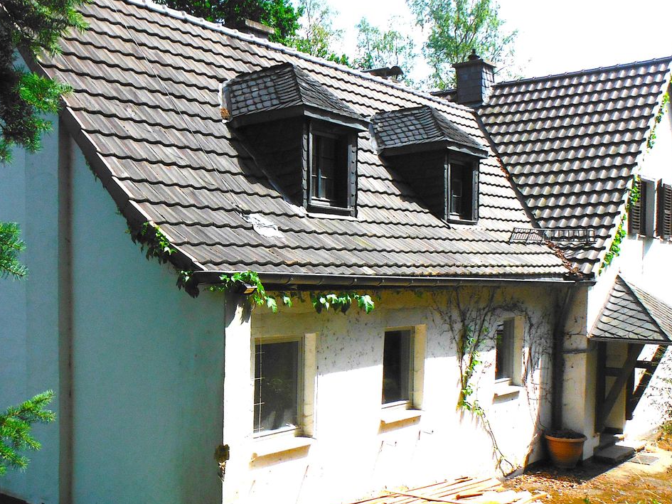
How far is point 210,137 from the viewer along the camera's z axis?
8.88 metres

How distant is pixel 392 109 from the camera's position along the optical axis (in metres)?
13.3

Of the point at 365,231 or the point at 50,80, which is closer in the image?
the point at 50,80

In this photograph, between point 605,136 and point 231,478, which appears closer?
point 231,478

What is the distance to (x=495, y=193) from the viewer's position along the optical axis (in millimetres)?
13834

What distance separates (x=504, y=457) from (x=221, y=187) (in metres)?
6.62

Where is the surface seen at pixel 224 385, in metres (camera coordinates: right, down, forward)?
(-0.99, 1.18, 6.47)

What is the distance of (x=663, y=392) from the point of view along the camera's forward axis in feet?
49.8

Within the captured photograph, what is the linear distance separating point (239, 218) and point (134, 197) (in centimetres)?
131

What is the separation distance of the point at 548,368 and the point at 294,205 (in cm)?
626

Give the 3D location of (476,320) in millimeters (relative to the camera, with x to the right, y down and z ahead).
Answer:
(2062, 1018, 10921)

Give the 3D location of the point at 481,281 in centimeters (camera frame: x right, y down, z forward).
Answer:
(198, 41, 1020)

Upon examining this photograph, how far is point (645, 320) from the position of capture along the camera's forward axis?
12.8 meters

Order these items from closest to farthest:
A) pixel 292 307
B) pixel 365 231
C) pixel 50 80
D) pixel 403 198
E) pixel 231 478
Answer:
pixel 50 80, pixel 231 478, pixel 292 307, pixel 365 231, pixel 403 198

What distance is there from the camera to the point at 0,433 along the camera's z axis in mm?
3410

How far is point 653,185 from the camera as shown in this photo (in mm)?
15320

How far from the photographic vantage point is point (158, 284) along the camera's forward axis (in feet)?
22.9

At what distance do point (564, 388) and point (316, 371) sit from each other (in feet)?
21.5

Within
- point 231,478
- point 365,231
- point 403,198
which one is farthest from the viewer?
point 403,198

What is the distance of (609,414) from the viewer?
45.0 feet

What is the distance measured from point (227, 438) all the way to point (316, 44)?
96.1 ft

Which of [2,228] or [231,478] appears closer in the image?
[2,228]

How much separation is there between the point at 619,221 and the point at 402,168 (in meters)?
4.44
